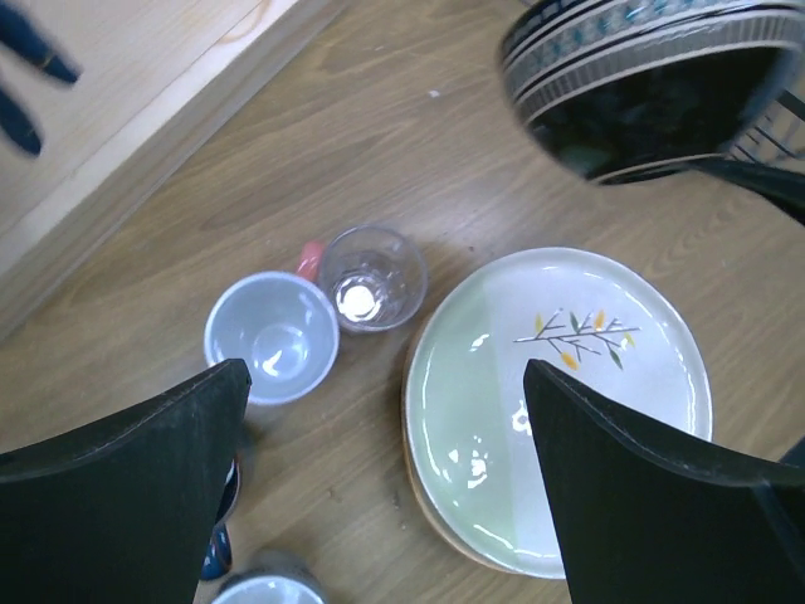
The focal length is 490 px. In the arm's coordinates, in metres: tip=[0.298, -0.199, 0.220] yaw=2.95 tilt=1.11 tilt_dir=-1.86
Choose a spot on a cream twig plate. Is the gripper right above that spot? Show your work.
Cream twig plate: pixel (491, 390)
Spot straight below the gripper: (342, 398)
Offset right in the image ≈ 0.093 m
Offset up in the image ≈ 0.004 m
Image right, in the arm's axes = (cos(yaw), sin(yaw)) = (cos(2.95), sin(2.95)) = (-0.982, 0.190)
Image up, in the arm's axes = (-sin(yaw), cos(yaw)) = (-0.190, -0.982)
Move = offset right × image right + offset up × image up = 0.093 × (-0.982, 0.190) + 0.004 × (-0.190, -0.982) = (-0.092, 0.014) m
Goal = tip + move = (0.298, -0.199) + (-0.092, 0.014) = (0.206, -0.185) m
Distance to move = √((-0.092)² + 0.014²) = 0.093 m
Lined up (within 0.02 m)? 0.093 ≥ 0.02, so no
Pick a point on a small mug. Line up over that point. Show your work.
Small mug: pixel (271, 337)
Spot straight below the gripper: (342, 398)
Offset right in the image ≈ -0.050 m
Offset up in the image ≈ 0.039 m
Image right, in the arm's axes = (cos(yaw), sin(yaw)) = (cos(2.95), sin(2.95)) = (-0.982, 0.190)
Image up, in the arm's axes = (-sin(yaw), cos(yaw)) = (-0.190, -0.982)
Move = offset right × image right + offset up × image up = -0.050 × (-0.982, 0.190) + 0.039 × (-0.190, -0.982) = (0.042, -0.048) m
Goal = tip + move = (0.298, -0.199) + (0.042, -0.048) = (0.340, -0.247) m
Distance to move = √(0.042² + (-0.048)²) = 0.064 m
Lined up already (within 0.02 m)? 0.064 ≥ 0.02, so no
